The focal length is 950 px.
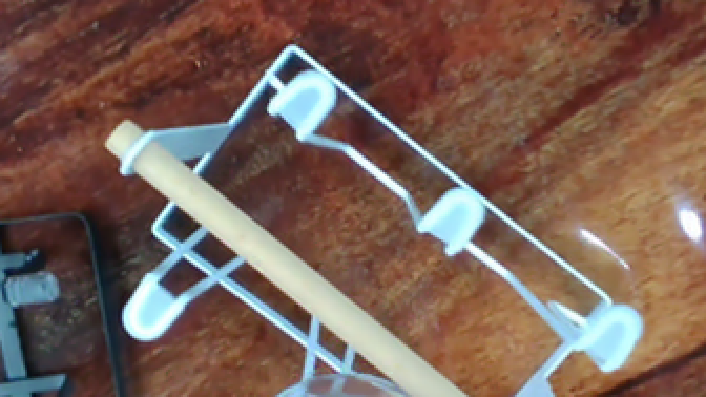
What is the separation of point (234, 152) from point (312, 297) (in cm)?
20.6

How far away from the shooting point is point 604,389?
556 millimetres

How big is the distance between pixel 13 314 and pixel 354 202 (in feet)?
0.710

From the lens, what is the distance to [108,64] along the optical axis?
549 mm

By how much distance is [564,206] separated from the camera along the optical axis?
1.788 feet

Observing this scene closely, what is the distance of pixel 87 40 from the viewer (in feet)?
1.799

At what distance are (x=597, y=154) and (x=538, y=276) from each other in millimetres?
77

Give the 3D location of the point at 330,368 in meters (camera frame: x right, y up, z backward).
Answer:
(-0.013, -0.102, -0.564)

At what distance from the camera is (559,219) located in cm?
54.6

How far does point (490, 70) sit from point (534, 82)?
0.026m

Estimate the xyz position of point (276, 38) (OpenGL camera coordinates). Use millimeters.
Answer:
(-43, 90, -543)

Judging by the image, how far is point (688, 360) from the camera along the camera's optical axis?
1.809 ft

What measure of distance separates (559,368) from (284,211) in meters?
0.187

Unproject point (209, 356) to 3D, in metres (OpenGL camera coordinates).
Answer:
(-0.087, -0.095, -0.566)

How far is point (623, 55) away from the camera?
53.4cm

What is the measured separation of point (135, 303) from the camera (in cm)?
39.4

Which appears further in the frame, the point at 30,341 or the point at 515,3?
the point at 30,341

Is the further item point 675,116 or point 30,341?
point 30,341

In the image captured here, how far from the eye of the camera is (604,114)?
1.766 feet

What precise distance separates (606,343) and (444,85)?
0.205 meters
